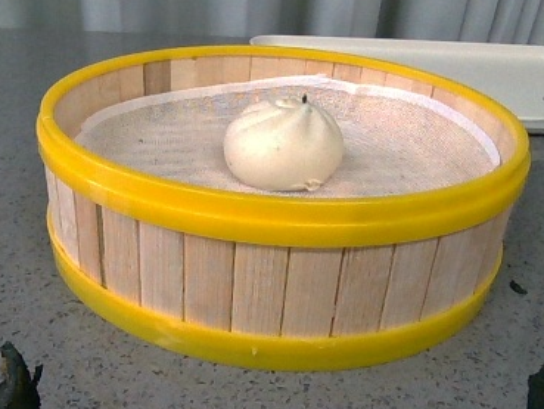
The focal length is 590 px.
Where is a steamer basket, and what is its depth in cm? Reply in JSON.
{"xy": [252, 281], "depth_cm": 19.3}
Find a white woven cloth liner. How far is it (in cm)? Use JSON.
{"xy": [407, 142], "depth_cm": 32.8}
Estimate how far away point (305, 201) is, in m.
0.182
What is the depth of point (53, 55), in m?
0.609
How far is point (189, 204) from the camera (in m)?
0.185
